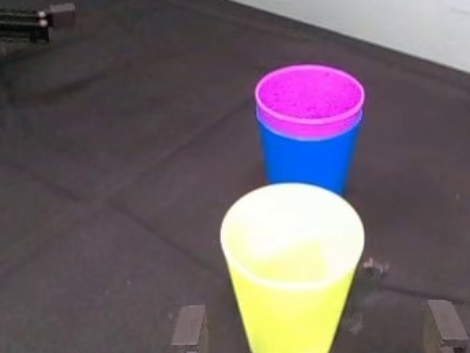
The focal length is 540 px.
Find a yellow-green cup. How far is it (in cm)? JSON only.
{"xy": [293, 273], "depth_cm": 28.8}
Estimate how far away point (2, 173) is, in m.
0.398
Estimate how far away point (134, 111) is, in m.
0.470
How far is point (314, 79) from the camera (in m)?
0.341
